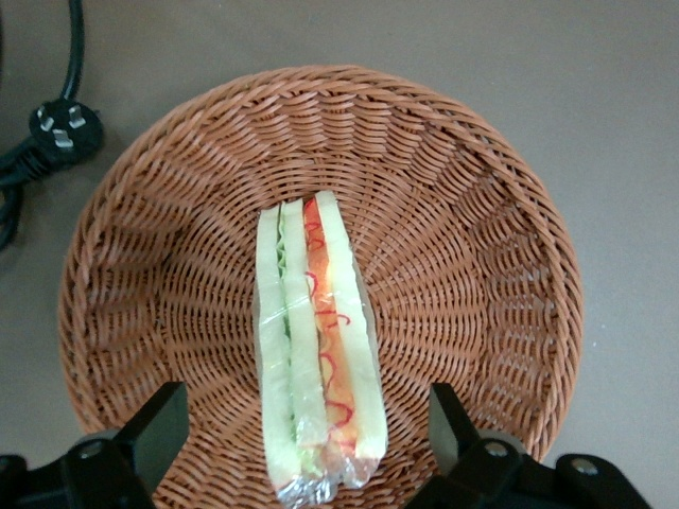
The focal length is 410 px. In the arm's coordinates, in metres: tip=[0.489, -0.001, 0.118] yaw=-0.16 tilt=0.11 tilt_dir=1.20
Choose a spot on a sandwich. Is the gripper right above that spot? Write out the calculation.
Sandwich: at (310, 351)
Where the gripper would land: (312, 386)
Error right in the image ≈ -0.002 m
Error up in the image ≈ 0.011 m
Image right, in the arm's axes = (cos(yaw), sin(yaw)) = (cos(-0.16), sin(-0.16)) = (0.987, -0.159)
Image up, in the arm's axes = (-sin(yaw), cos(yaw)) = (0.159, 0.987)
Move = error right × image right + error up × image up = -0.002 × (0.987, -0.159) + 0.011 × (0.159, 0.987) = (0.000, 0.011) m
Goal = tip + move = (0.489, -0.001) + (0.000, 0.011) = (0.489, 0.010) m
Length of the move = √(0.000² + 0.011²) = 0.011 m
Lined up (within 0.02 m)? 0.011 < 0.02, so yes
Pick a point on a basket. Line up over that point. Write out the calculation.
Basket: at (477, 266)
Where the gripper would land: (312, 386)
Error right in the image ≈ 0.104 m
Error up in the image ≈ 0.040 m
Image right, in the arm's axes = (cos(yaw), sin(yaw)) = (cos(-0.16), sin(-0.16)) = (0.987, -0.159)
Image up, in the arm's axes = (-sin(yaw), cos(yaw)) = (0.159, 0.987)
Move = error right × image right + error up × image up = 0.104 × (0.987, -0.159) + 0.040 × (0.159, 0.987) = (0.109, 0.023) m
Goal = tip + move = (0.489, -0.001) + (0.109, 0.023) = (0.598, 0.022) m
Length of the move = √(0.109² + 0.023²) = 0.111 m
Already lined up (within 0.02 m)? 0.111 ≥ 0.02, so no
